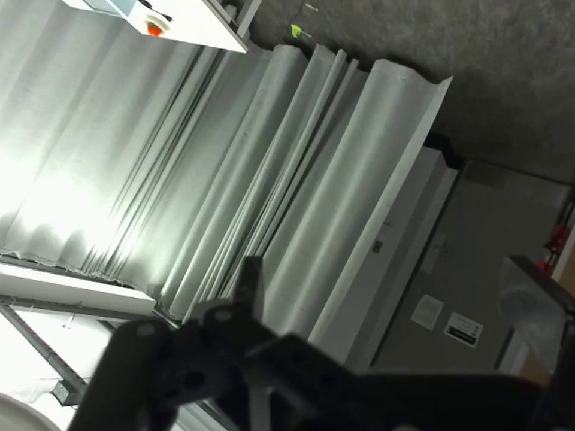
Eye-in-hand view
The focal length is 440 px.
Estimate how far the spot at (247, 137) lies from the spot at (0, 303) in the physical scene. Use meters. Roughly is fine. Format: JSON
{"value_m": 2.5}
quick q: the spot at (0, 303) under 2 metres from the cam? Format: JSON
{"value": false}
I'm trying to figure out if the spot at (49, 88) or the spot at (170, 77) is closer to the camera. Which? Format: JSON
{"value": "spot at (49, 88)"}
